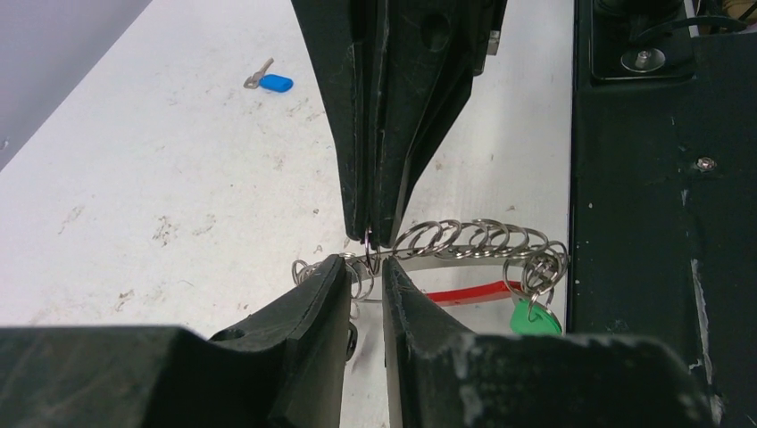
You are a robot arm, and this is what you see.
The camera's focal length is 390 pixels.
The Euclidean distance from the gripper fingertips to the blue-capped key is 35.5 centimeters.
